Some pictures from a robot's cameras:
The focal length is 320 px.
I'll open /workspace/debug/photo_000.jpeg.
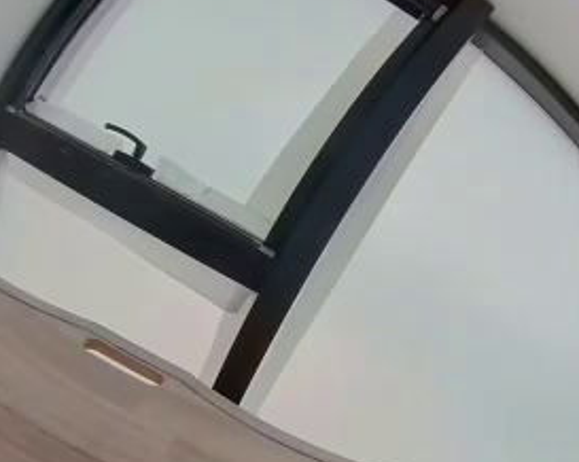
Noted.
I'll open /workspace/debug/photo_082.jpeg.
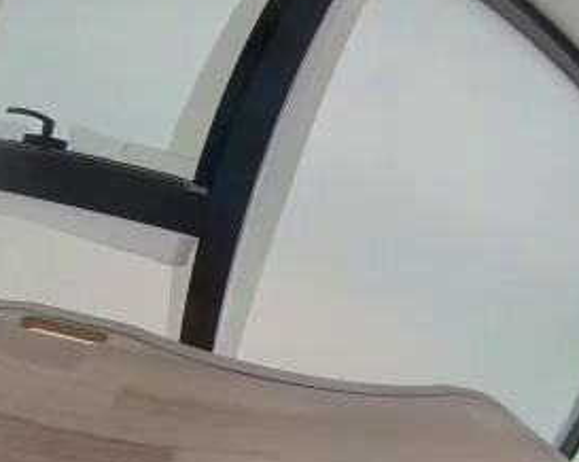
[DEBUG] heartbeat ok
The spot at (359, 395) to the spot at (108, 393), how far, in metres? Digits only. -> 0.287
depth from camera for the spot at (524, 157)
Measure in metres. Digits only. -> 0.840
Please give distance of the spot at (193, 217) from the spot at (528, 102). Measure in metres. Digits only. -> 0.981
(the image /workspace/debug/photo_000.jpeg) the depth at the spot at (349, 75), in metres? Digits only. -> 0.828
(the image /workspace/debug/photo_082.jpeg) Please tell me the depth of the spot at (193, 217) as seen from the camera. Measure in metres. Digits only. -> 0.704
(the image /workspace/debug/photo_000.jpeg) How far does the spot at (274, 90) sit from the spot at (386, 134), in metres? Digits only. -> 0.307
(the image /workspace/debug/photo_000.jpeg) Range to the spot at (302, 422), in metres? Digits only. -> 0.786
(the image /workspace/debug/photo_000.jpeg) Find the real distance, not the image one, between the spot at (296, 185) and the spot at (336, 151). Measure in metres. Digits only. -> 0.143
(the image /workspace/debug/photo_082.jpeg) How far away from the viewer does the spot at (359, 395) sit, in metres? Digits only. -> 0.371
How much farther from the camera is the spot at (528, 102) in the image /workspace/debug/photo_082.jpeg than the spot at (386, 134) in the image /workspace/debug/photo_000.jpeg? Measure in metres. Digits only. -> 0.118
